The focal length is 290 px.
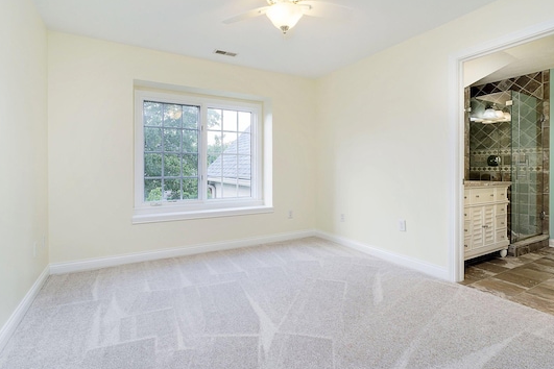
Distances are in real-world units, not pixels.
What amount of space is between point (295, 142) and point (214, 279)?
2.40 meters

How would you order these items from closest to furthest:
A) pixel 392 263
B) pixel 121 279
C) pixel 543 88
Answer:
1. pixel 121 279
2. pixel 392 263
3. pixel 543 88

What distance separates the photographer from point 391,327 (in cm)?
203

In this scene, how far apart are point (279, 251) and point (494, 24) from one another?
10.4 feet

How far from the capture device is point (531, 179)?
4.17 meters

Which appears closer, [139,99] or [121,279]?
[121,279]

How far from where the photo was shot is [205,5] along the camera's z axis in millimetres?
2404

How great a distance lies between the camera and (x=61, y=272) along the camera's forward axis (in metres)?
2.99

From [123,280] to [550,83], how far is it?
19.2 ft

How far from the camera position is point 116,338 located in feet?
6.20

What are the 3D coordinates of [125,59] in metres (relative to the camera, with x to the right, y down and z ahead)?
(-1.70, -1.41, 3.21)

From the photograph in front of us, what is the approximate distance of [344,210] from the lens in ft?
13.4

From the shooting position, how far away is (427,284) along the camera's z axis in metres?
2.78

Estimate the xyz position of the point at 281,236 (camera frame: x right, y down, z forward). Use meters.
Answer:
(0.06, 0.75, 4.37)

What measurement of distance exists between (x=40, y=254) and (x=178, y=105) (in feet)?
7.30

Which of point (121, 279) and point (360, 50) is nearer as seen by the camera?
point (121, 279)

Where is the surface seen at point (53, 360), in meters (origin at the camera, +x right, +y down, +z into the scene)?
(-1.24, 0.97, 1.68)

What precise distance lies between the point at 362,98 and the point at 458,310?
2.54m

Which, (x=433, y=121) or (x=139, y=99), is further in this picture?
(x=139, y=99)

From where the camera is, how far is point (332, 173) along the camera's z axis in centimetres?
431

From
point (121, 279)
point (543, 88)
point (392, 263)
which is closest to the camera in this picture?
point (121, 279)

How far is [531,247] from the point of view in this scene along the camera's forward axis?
388 centimetres

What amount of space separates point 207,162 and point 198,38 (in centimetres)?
162
